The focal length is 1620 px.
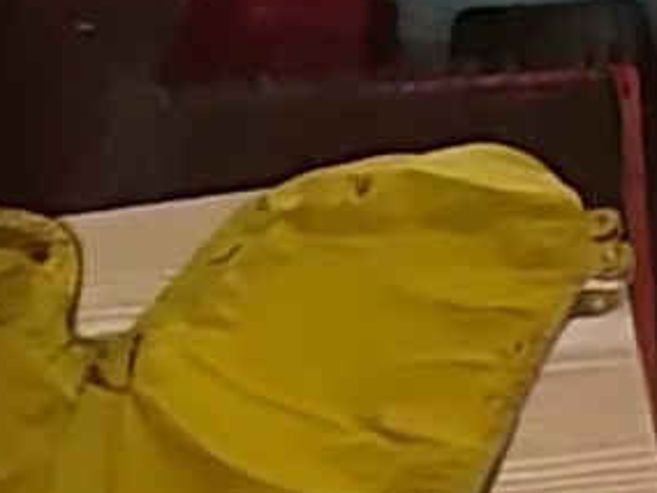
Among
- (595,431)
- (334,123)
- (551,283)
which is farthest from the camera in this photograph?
(334,123)

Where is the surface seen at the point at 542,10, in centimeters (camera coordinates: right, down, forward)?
(27.1, -30.0, 203.7)

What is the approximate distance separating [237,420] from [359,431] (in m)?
0.04

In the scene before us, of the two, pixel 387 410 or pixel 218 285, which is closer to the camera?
pixel 387 410

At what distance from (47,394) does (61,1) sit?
2143 millimetres

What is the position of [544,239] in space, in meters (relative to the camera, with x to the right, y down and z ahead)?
(0.073, -0.002, 0.543)

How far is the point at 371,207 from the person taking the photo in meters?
0.57

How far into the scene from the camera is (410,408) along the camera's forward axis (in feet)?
1.62

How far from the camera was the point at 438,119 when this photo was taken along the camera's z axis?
1.09 meters

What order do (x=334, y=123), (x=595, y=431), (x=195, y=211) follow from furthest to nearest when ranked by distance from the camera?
1. (x=334, y=123)
2. (x=195, y=211)
3. (x=595, y=431)

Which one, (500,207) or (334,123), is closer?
(500,207)

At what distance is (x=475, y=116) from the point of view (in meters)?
1.10

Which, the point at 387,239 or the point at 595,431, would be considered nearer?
the point at 595,431

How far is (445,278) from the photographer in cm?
53.7

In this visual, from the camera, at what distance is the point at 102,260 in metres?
0.58

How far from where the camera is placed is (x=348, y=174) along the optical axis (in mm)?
588

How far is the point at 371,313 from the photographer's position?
20.72 inches

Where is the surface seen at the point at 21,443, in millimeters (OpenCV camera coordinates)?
(-92, 59, 507)

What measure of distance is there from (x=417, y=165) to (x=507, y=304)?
81 millimetres

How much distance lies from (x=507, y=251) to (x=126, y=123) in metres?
0.60

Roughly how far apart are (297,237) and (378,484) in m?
0.12

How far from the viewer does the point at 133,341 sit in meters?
0.54

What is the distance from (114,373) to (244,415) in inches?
1.94
